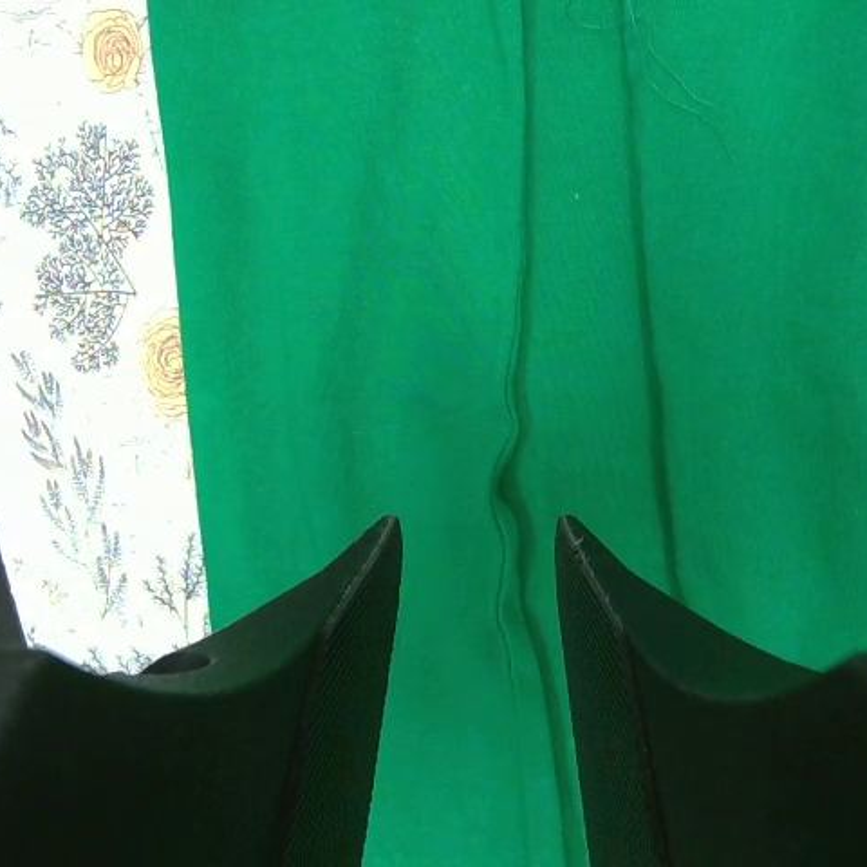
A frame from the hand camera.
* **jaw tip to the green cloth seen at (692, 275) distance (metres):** 0.089
